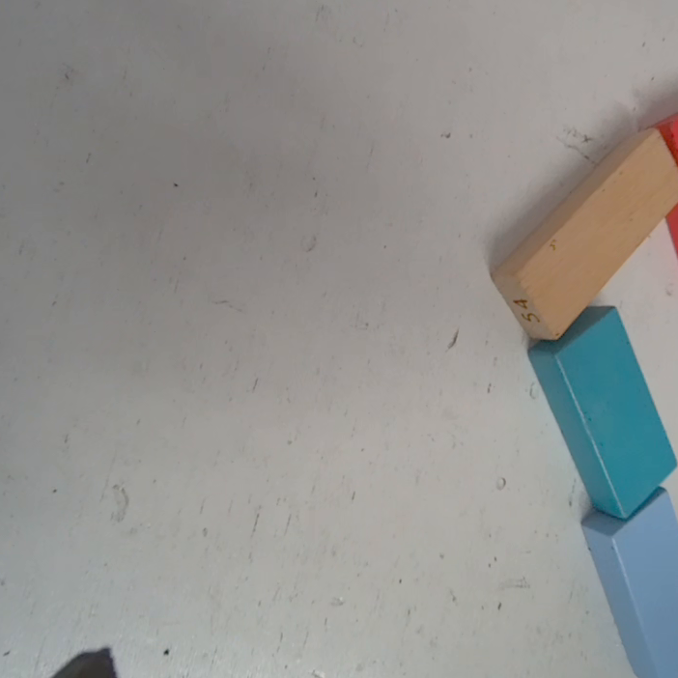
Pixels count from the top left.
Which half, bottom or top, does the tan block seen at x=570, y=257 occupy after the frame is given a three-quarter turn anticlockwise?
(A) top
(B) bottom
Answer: B
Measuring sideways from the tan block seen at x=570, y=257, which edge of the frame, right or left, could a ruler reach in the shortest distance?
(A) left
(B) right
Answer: B
